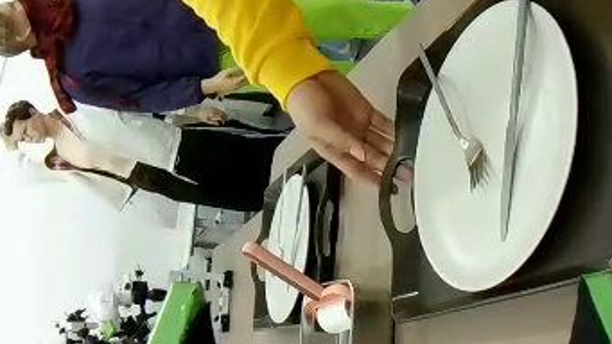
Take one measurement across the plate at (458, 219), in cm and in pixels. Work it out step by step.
Physical size ≈ 25.5 cm
Edges: (473, 290), (517, 5)
Size in pixels = √((517 − 473)² + (290 − 5)²) = 288 px
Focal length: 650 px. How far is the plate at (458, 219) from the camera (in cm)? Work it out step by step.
Distance = focal length × physical size / size in pixels = 650 × 25.5 / 288 = 57.6 cm
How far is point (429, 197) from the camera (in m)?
0.67
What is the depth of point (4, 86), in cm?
439.4
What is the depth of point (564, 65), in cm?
50.0
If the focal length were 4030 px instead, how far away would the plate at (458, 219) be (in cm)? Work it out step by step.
Distance = focal length × physical size / size in pixels = 4030 × 25.5 / 288 = 356.8 cm
